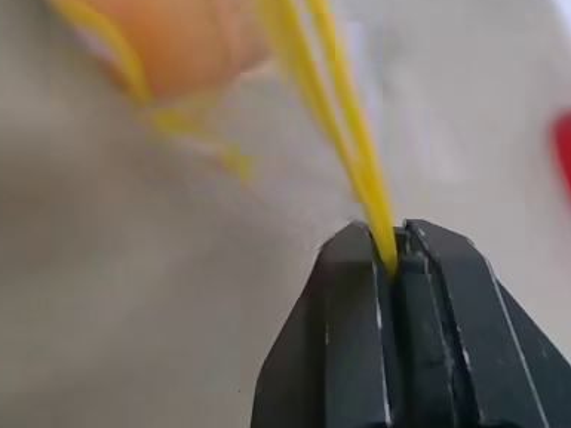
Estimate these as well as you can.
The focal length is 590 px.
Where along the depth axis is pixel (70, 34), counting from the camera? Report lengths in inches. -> 5.1 inches
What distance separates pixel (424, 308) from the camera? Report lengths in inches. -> 2.7 inches
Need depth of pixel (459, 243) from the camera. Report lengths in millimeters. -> 80 millimeters
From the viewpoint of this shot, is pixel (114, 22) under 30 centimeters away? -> Yes
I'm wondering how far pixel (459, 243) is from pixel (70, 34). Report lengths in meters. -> 0.096 meters
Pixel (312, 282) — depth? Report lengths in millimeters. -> 75 millimeters
